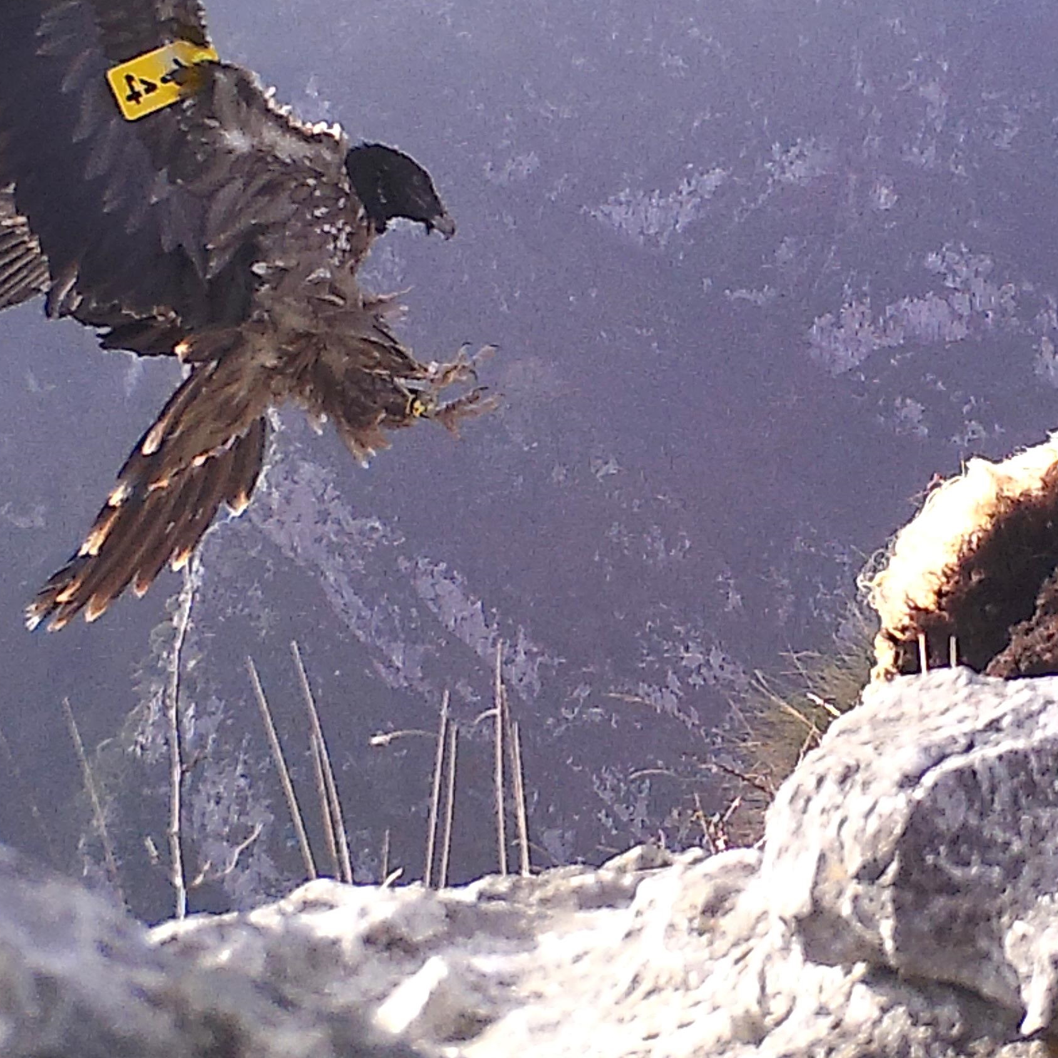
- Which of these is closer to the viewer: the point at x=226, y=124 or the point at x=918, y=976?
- the point at x=918, y=976
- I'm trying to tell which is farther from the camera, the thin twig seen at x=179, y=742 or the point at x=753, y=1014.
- the thin twig seen at x=179, y=742
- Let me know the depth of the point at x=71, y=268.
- about 10.1 ft
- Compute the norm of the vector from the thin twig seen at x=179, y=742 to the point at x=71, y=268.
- about 2.2 ft
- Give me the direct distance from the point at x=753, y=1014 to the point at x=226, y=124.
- about 5.2 ft
